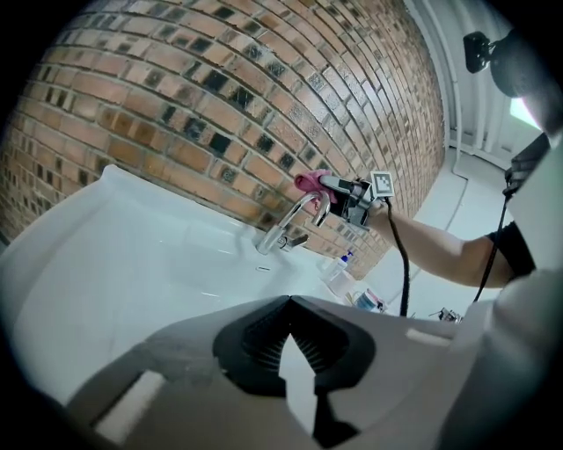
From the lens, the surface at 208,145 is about twenty-seven centimetres away.
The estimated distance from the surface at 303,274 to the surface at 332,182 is thirty-six centimetres.
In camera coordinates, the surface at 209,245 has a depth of thirty-two centimetres.
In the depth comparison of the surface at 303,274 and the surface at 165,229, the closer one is the surface at 165,229.
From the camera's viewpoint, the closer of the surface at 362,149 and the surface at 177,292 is the surface at 177,292.
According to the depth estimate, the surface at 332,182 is thirty centimetres from the camera.
